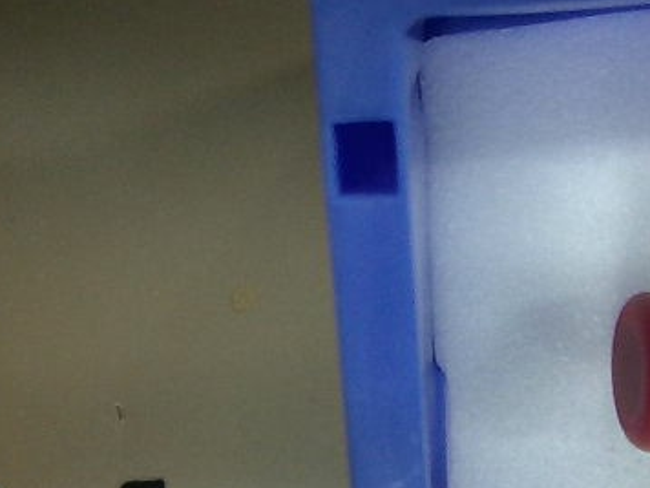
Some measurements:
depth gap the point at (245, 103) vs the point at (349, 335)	0.133 m
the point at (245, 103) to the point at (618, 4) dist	0.160 m
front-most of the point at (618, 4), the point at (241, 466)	The point at (618, 4)
